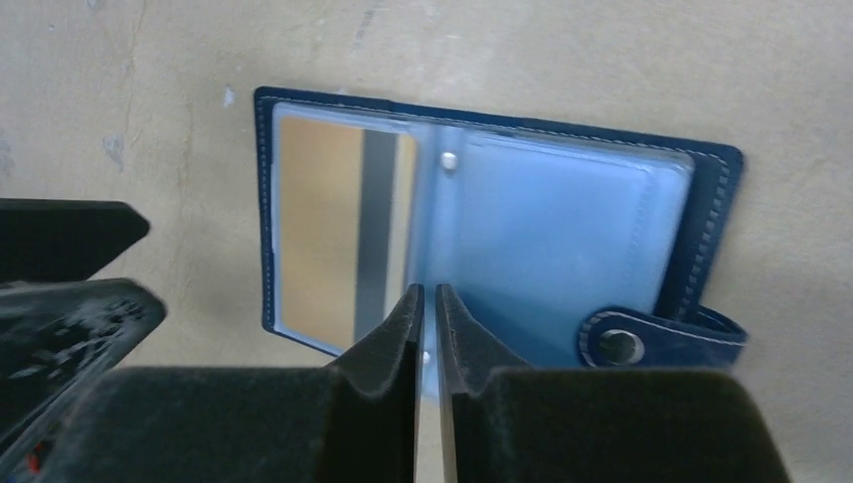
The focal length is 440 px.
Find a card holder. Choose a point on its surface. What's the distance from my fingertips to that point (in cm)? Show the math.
Where the fingertips would meet: at (429, 293), depth ~ 15.0 cm
Card holder: at (555, 215), depth ~ 13.0 cm
Forward = object depth - fingertip depth = 13.0 - 15.0 = -2.0 cm
Right of the fingertips ~ 3.8 cm
Down from the fingertips ~ -2.5 cm
Distance = sqrt(forward**2 + right**2 + down**2) = sqrt((-2.0)**2 + 3.8**2 + (-2.5)**2) = 5.0 cm
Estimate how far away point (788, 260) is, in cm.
11.3
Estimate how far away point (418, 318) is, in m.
0.115
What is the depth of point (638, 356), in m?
0.123
